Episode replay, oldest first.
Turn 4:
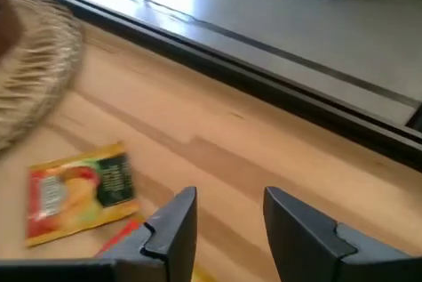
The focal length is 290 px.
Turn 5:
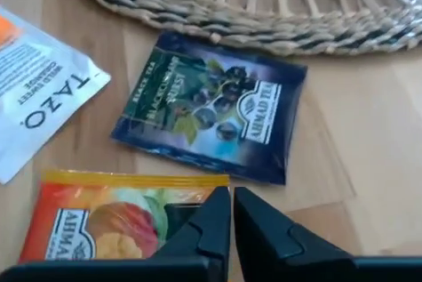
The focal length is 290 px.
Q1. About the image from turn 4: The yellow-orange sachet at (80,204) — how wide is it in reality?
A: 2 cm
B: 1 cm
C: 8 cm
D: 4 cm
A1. C

